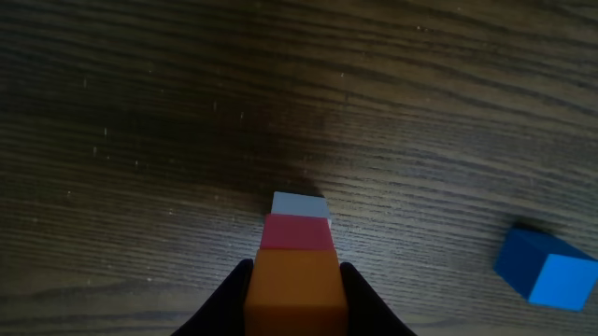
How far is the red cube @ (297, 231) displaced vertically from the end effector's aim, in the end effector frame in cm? up by 0.6
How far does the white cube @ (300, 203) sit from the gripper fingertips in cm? 4.8
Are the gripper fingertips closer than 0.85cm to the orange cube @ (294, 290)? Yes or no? no
